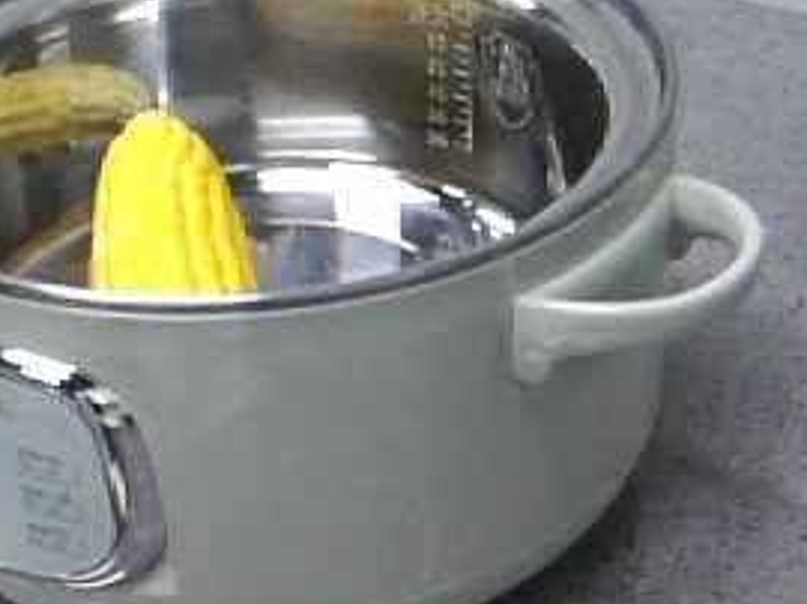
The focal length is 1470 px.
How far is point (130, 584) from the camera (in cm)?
37.6
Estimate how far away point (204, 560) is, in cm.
36.8
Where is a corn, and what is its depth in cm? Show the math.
Pixel: (168, 222)
Edges: (97, 201), (234, 201)
Size in pixels = 234 - 97 = 137 px
Actual size ≈ 4.2 cm
Distance from the camera = focal length × actual size / size in pixels = 1470 × 4.2 / 137 = 45.1 cm
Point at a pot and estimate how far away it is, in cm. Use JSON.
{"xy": [336, 458], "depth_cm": 35.2}
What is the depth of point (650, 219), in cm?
36.9
